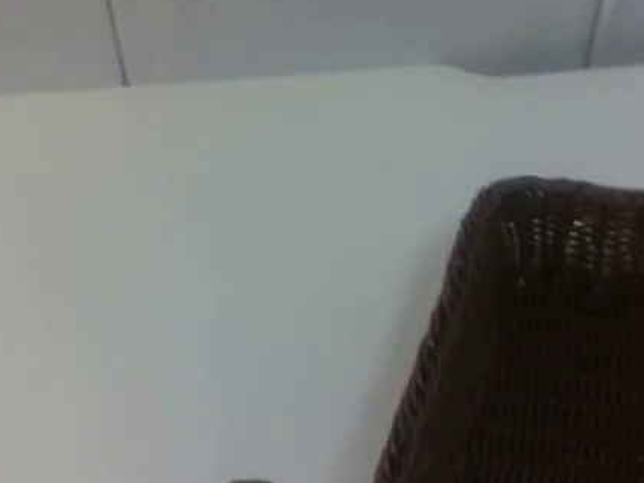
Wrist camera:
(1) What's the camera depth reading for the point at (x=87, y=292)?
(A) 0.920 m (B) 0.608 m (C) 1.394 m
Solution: B
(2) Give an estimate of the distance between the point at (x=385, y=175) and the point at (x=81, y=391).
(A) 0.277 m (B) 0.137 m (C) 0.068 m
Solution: A
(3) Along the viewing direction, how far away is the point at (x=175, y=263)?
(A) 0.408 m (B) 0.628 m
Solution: B
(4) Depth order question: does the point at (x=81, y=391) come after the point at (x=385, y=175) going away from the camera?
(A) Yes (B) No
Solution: B
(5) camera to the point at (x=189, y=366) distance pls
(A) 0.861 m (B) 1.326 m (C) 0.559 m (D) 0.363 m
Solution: C
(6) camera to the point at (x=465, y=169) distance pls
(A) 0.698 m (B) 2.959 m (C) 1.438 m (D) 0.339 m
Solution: A
